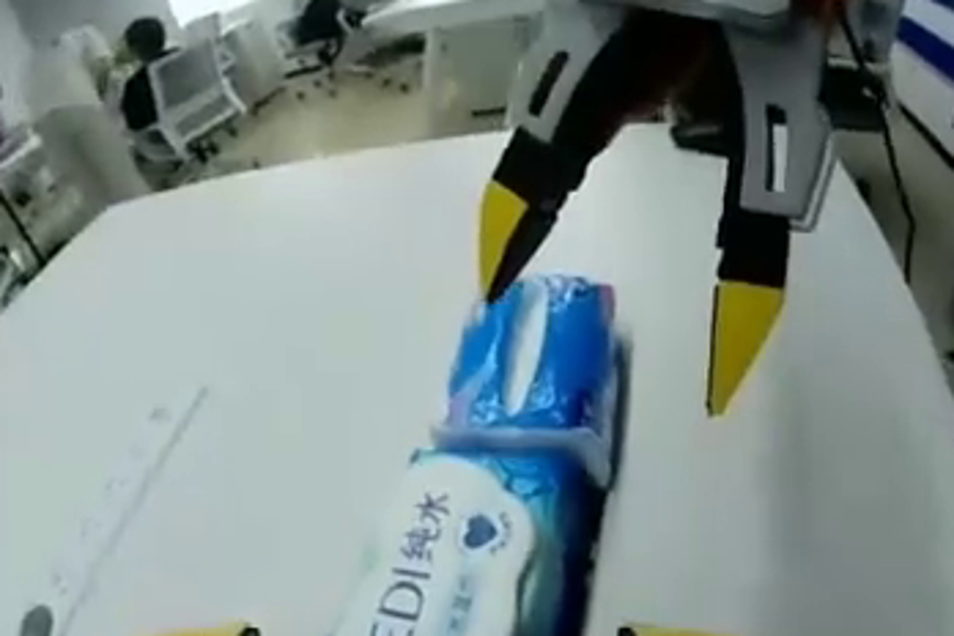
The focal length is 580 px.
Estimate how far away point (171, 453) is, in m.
0.424
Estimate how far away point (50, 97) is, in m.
1.876
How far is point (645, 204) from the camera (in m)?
0.490
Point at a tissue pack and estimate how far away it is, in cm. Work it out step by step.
Pixel: (535, 368)
Opposite edges: (458, 348), (618, 389)
Size in pixels = √((618 - 458)² + (389 - 348)²) = 165 px
True size ≈ 9.3 cm
Depth = focal length · true size / size in pixels = 580 · 9.3 / 165 = 32.7 cm
